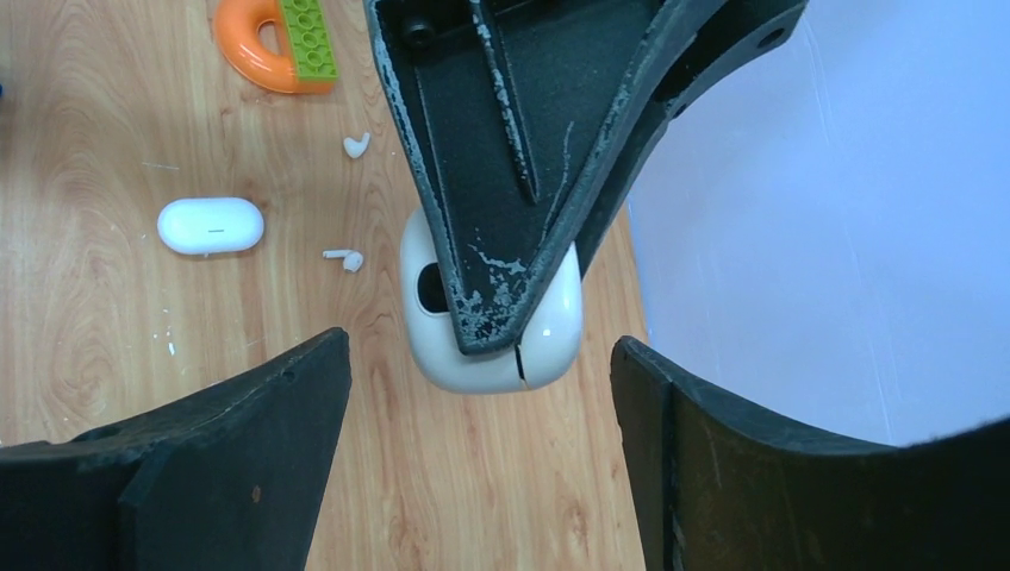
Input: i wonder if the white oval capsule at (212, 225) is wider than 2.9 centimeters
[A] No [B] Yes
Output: B
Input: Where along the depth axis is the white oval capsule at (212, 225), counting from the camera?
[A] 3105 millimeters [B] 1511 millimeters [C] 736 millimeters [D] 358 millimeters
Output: D
